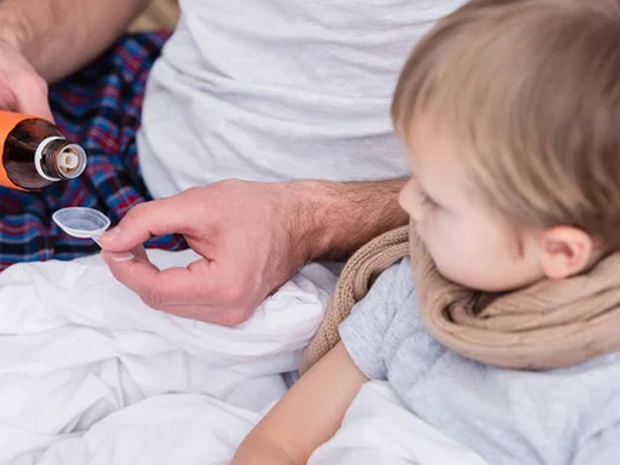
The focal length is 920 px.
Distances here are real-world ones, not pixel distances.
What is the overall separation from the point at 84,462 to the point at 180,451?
11 cm

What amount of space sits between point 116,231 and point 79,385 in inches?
8.7

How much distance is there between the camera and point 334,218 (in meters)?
1.13

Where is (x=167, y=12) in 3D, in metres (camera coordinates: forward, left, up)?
(2.44, 0.38, 0.58)

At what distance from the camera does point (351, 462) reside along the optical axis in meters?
0.87

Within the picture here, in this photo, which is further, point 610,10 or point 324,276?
point 324,276

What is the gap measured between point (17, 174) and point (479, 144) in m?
0.56

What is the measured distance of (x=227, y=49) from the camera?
1.25m

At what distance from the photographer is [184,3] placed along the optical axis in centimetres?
129

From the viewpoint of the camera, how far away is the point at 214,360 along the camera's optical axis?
1074 mm

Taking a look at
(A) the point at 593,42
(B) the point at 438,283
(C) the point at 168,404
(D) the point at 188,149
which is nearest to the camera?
(A) the point at 593,42

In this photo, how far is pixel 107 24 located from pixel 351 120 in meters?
0.48

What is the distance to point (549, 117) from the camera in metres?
0.70

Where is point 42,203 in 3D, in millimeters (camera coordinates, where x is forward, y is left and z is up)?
(1304, 383, 42)

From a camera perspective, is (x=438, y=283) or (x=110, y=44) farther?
(x=110, y=44)

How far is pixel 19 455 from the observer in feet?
3.38

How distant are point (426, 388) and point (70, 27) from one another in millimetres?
841

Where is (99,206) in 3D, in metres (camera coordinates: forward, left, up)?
(1.28, 0.30, 0.04)

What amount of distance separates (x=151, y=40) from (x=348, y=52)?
503 mm

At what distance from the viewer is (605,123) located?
689 mm

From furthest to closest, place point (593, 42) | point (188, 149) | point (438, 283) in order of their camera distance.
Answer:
point (188, 149)
point (438, 283)
point (593, 42)

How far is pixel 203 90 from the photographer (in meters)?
1.27

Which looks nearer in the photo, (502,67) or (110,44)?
(502,67)
